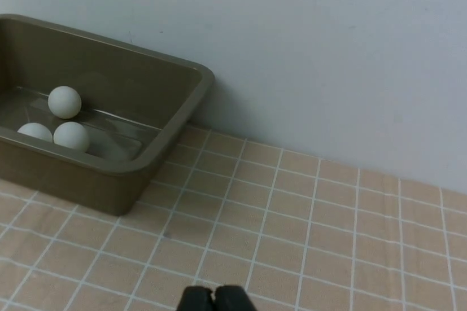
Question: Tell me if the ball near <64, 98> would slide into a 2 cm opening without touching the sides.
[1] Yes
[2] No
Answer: 2

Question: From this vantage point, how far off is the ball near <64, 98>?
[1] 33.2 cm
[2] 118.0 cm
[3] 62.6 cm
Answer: 3

